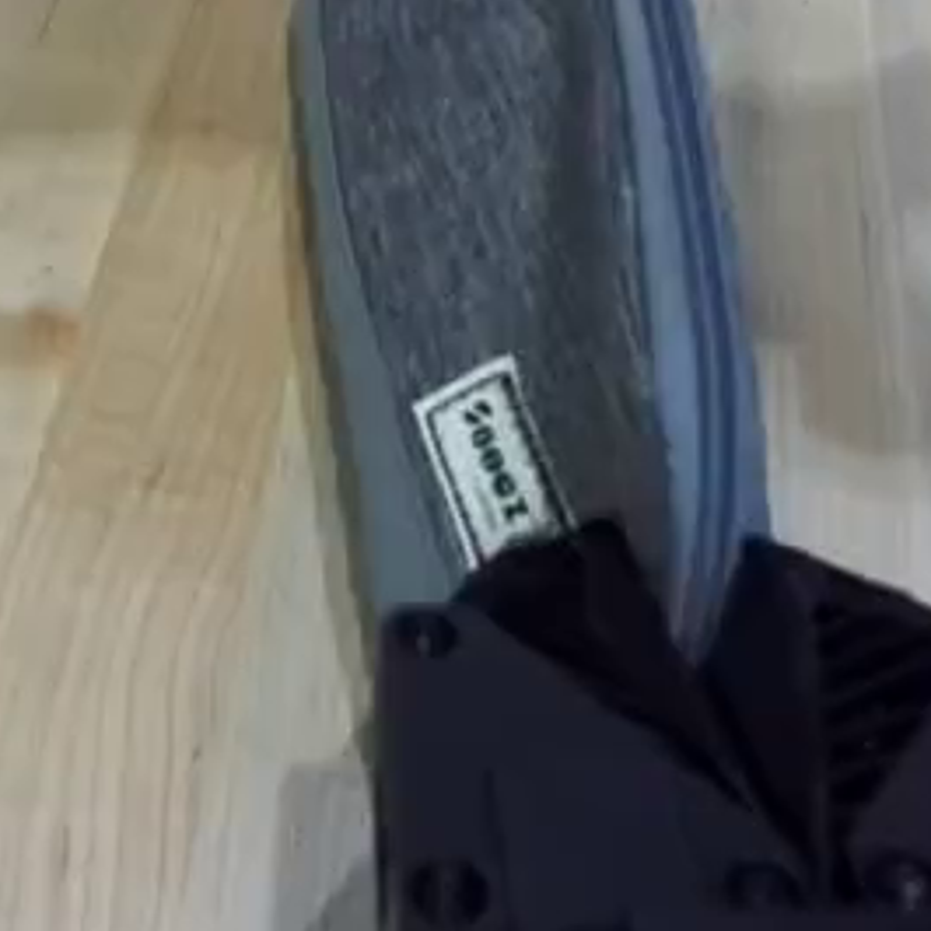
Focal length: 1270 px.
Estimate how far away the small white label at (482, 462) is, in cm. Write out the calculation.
True size ≈ 1.6 cm
Edges: (440, 477), (536, 445)
Size in pixels = √((536 - 440)² + (477 - 445)²) = 101 px
Distance = focal length × true size / size in pixels = 1270 × 1.6 / 101 = 20.1 cm
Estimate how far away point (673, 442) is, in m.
0.174
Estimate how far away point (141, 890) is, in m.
0.219
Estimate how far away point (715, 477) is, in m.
0.173
